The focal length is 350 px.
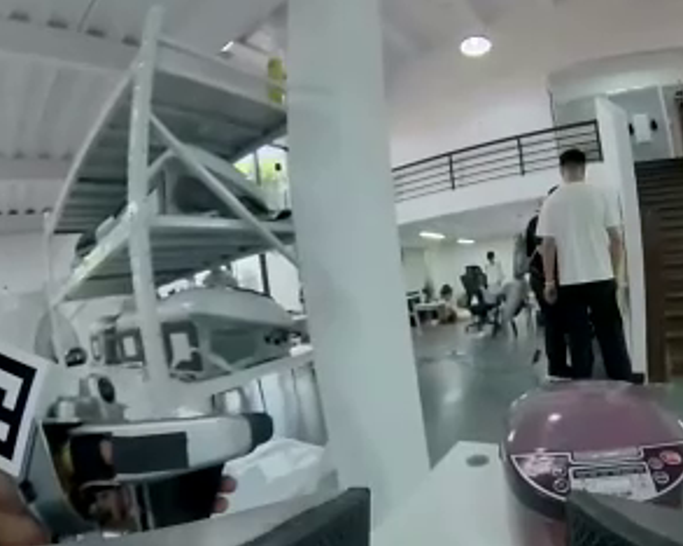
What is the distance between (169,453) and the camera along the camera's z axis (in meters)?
0.176

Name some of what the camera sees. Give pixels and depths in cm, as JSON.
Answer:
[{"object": "rice cooker", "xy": [597, 449], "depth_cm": 29.2}]

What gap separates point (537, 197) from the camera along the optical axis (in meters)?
5.811

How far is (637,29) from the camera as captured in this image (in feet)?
14.622

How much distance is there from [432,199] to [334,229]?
6544 millimetres

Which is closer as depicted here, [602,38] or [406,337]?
[406,337]

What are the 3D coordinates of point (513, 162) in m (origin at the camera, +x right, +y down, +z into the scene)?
(3.224, -2.279, 6.235)

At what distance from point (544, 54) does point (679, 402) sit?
23.197ft

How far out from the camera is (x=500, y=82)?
6.406 m

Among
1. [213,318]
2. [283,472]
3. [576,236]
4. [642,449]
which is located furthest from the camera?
[576,236]

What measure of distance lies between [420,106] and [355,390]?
7.772 metres

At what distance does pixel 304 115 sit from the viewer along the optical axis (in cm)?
110.6

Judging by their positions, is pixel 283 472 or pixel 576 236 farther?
pixel 576 236

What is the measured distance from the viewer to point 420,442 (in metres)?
1.109

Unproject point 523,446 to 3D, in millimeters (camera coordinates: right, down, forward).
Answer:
(215, 215, 357)

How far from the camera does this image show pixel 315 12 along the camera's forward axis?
1089mm

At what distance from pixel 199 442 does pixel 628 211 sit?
2715 mm

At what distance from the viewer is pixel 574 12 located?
16.923 feet
